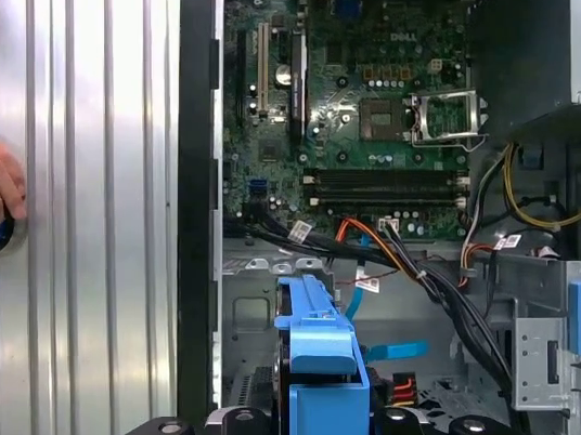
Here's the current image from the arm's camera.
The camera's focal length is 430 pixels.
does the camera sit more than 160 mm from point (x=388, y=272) yep
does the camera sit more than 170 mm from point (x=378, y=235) yep
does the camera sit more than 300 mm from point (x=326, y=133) yep
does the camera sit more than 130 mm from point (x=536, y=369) yep
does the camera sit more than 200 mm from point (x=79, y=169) yep
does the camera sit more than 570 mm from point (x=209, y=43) nope
